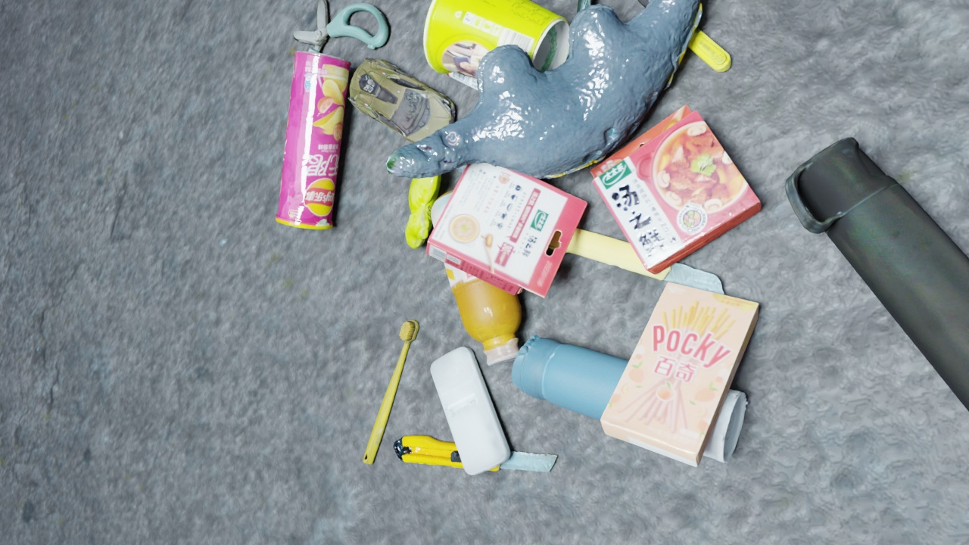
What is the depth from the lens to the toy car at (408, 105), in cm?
82.9
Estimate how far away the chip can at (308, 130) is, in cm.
87.0
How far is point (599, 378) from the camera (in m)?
0.623
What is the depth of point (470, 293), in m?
0.708
